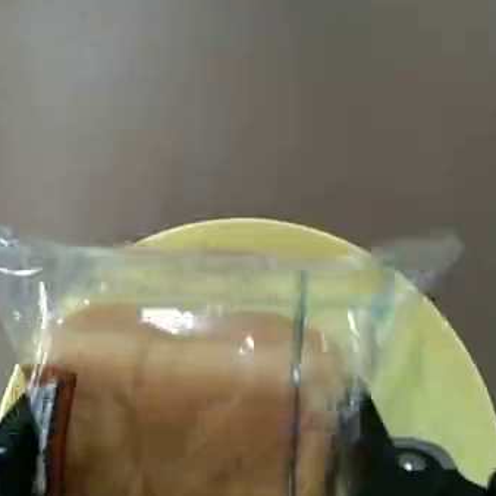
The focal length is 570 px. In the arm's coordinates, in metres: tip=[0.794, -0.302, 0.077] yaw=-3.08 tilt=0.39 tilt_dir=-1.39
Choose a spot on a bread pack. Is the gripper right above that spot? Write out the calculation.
Bread pack: pixel (187, 405)
Spot straight below the gripper: (202, 392)
Error right in the image ~ -0.001 m
Error up in the image ~ -0.001 m
Image right, in the arm's axes = (cos(yaw), sin(yaw)) = (cos(-3.08), sin(-3.08)) = (-0.998, -0.062)
Image up, in the arm's axes = (-sin(yaw), cos(yaw)) = (0.062, -0.998)
Move = error right * image right + error up * image up = -0.001 * (-0.998, -0.062) + (-0.001) * (0.062, -0.998) = (0.001, 0.001) m
Target = tip + move = (0.794, -0.302) + (0.001, 0.001) = (0.795, -0.301) m
Length of the move = sqrt(0.001**2 + 0.001**2) = 0.001 m
Lined up (within 0.02 m)? 0.001 < 0.02, so yes
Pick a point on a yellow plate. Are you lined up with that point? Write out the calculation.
Yellow plate: pixel (435, 361)
Spot straight below the gripper: (202, 392)
Error right in the image ~ 0.080 m
Error up in the image ~ 0.008 m
Image right, in the arm's axes = (cos(yaw), sin(yaw)) = (cos(-3.08), sin(-3.08)) = (-0.998, -0.062)
Image up, in the arm's axes = (-sin(yaw), cos(yaw)) = (0.062, -0.998)
Move = error right * image right + error up * image up = 0.080 * (-0.998, -0.062) + 0.008 * (0.062, -0.998) = (-0.079, -0.013) m
Target = tip + move = (0.794, -0.302) + (-0.079, -0.013) = (0.715, -0.315) m
Length of the move = sqrt((-0.079)**2 + (-0.013)**2) = 0.080 m
Lined up (within 0.02 m)? 0.080 >= 0.02, so no
